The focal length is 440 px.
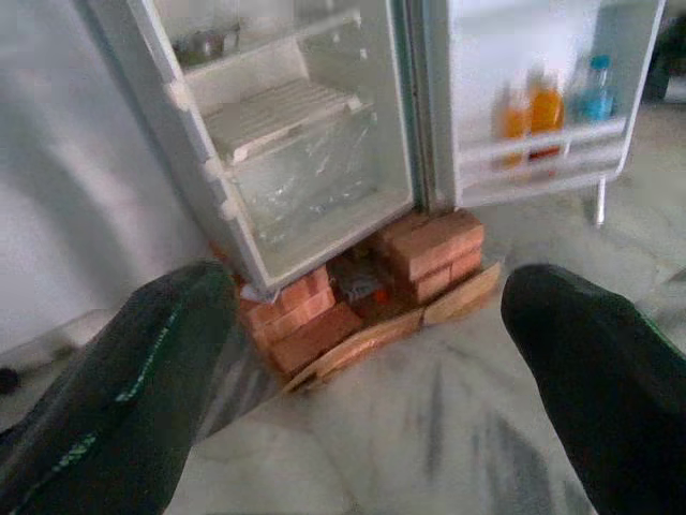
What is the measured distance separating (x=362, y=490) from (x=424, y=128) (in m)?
0.70

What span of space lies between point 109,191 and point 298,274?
0.56 metres

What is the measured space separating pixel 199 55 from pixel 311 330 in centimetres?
59.2

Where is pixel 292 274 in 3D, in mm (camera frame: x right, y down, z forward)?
(-106, 36, 847)

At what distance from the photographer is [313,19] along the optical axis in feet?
2.77

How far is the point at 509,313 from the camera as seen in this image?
0.332 feet

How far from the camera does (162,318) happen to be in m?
0.07

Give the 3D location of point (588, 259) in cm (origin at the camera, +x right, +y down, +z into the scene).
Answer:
(60.5, 0.9, 108.4)

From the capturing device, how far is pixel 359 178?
3.288ft

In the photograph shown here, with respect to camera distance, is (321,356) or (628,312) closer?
(628,312)

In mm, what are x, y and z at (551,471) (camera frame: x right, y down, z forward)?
(355, 375, 751)

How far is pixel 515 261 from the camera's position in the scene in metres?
1.13

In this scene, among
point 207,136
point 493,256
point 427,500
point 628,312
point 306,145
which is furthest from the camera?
point 493,256

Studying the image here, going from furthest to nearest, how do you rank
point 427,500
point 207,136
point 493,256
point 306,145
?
point 493,256
point 306,145
point 427,500
point 207,136

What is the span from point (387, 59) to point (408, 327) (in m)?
0.56

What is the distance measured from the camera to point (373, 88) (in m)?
0.86

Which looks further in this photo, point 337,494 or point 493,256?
point 493,256

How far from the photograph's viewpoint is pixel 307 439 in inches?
34.42

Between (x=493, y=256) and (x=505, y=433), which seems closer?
(x=505, y=433)

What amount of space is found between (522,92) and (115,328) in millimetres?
903

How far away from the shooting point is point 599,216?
45.91 inches

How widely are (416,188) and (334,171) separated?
0.18 metres

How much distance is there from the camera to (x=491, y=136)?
0.89 metres
